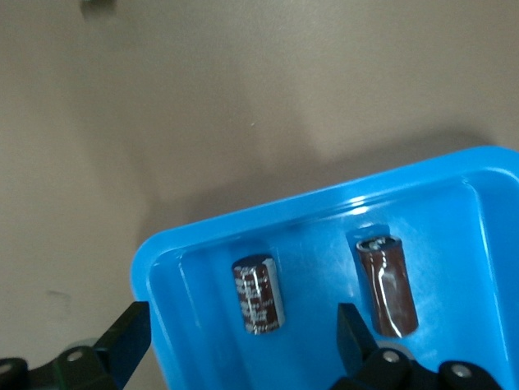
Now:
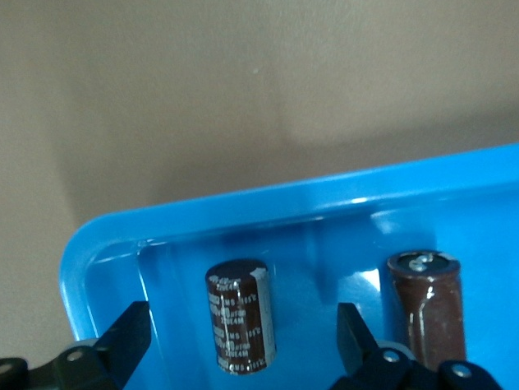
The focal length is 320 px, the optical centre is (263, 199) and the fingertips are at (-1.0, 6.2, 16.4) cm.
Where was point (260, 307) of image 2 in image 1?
[271, 284]
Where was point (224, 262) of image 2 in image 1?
[243, 258]
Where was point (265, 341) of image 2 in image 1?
[277, 308]
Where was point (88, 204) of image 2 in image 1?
[146, 228]
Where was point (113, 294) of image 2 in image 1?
[166, 287]
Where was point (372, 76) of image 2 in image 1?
[331, 120]
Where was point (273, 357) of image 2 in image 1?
[283, 319]
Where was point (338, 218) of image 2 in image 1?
[319, 219]
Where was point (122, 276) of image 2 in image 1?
[171, 275]
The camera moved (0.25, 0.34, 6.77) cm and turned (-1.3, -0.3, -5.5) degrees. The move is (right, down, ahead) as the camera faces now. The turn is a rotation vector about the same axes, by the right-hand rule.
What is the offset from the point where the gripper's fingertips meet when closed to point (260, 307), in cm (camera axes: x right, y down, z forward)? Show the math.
Match in image 1: (271, 284)
Lens distortion: small
Corrected for the turn = (271, 284) rotated by (1.3, 0.3, 5.5) degrees = (265, 277)
Shift in y = 277 - 307 = -30 px
Pixels from centre = 277 - 199 = 78 px
Depth = (focal length · move down - pixels from centre · move ahead) / shift = (320 · 0.34 - 78 · 6.77) / (-30) = (108.8 - 528.06) / (-30) = -419.26 / (-30) = 14.0 cm
Right of the camera = (x - centre x) · depth / focal length = (260 - 263) · 14.0 / 320 = -0.1 cm
Down from the camera = (y - centre y) · depth / focal length = (307 - 199) · 14.0 / 320 = 4.7 cm
Offset = (right, down, depth) - fingertips = (-0.1, 4.7, 14.0) - (-1.0, 6.2, 16.4) = (0.9, -1.5, -2.4) cm
Would closing now pinch that exact spot? maybe
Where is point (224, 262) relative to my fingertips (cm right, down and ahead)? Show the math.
Match in image 1: (243, 258)
Lens distortion: small, but the point shifts too little to triangulate reliably
Depth ≈ 16.1 cm
Right of the camera = (x - centre x) · depth / focal length = (224 - 263) · 16.1 / 320 = -2.0 cm
Down from the camera = (y - centre y) · depth / focal length = (262 - 199) · 16.1 / 320 = 3.2 cm
Offset = (right, down, depth) - fingertips = (-2.0, 3.2, 16.1) - (-1.0, 6.2, 16.4) = (-1.0, -3.0, -0.3) cm
Would closing now pinch that exact spot? no
